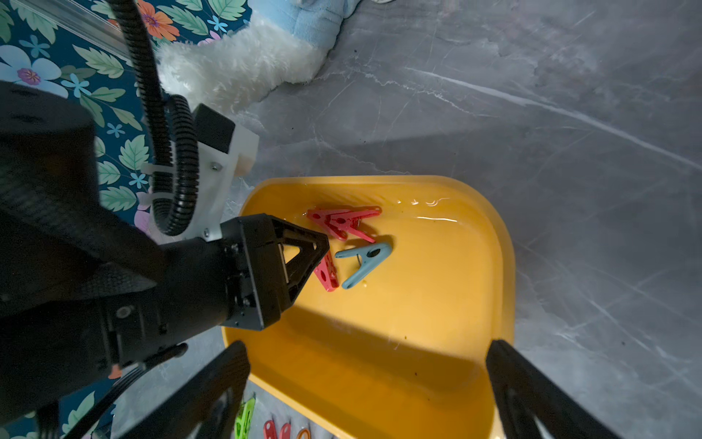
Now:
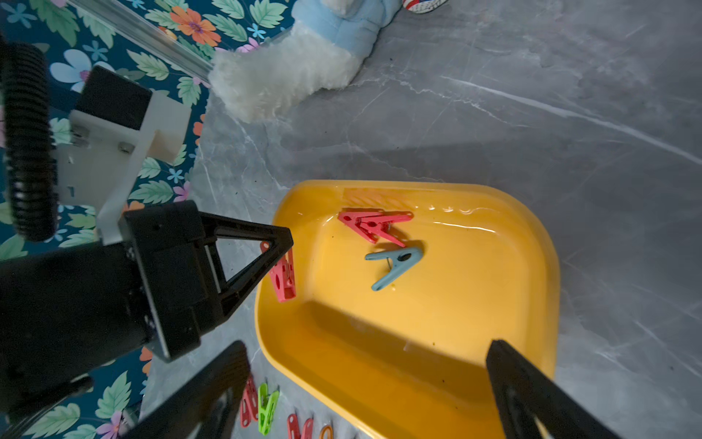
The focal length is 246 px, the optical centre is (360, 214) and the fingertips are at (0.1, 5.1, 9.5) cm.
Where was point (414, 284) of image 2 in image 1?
[385, 279]
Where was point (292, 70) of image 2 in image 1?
[250, 64]
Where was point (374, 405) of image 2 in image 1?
[344, 405]
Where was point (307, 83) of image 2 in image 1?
[267, 77]
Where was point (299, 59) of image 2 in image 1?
[257, 51]
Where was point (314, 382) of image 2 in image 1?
[286, 388]
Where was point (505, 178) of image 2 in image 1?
[467, 169]
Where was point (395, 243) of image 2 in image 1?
[365, 239]
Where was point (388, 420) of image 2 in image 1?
[359, 419]
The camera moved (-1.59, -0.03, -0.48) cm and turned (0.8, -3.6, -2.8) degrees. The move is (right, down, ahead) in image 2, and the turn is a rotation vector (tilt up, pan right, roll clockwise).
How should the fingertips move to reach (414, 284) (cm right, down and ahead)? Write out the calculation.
Same point in image 1: (385, 279)
Lens distortion: small
Without the rotation = (385, 279) rotated by (-0.8, 3.6, 2.8) degrees = (398, 285)
Parallax in x = 398 − 414 = -16 px
Pixels from centre = 398 − 360 = 38 px
Depth = (focal length × move right − pixels from centre × move ahead) / parallax = (246 × (-1.59) − 38 × (-0.48)) / (-16) = (-391.14 − (-18.24)) / (-16) = -372.9 / (-16) = 23.3 cm
Right of the camera ≈ 5.1 cm
Down from the camera ≈ 6.2 cm
Offset = (right, down, depth) − fingertips = (5.1, 6.2, 23.3) − (0.1, 5.1, 9.5) = (5.0, 1.1, 13.8) cm
Would closing now pinch that exact spot? no
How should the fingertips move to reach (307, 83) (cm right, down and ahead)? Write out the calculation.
Same point in image 1: (267, 77)
Lens distortion: small
Without the rotation = (267, 77) rotated by (-0.8, 3.6, 2.8) degrees = (291, 80)
Parallax in x = 291 − 307 = -16 px
Pixels from centre = 291 − 360 = -69 px
Depth = (focal length × move right − pixels from centre × move ahead) / parallax = (246 × (-1.59) − (-69) × (-0.48)) / (-16) = (-391.14 − 33.12) / (-16) = -424.26 / (-16) = 26.5 cm
Right of the camera ≈ -5.8 cm
Down from the camera ≈ -13.2 cm
Offset = (right, down, depth) − fingertips = (-5.8, -13.2, 26.5) − (0.1, 5.1, 9.5) = (-5.9, -18.3, 17.0) cm
Would closing now pinch that exact spot? no
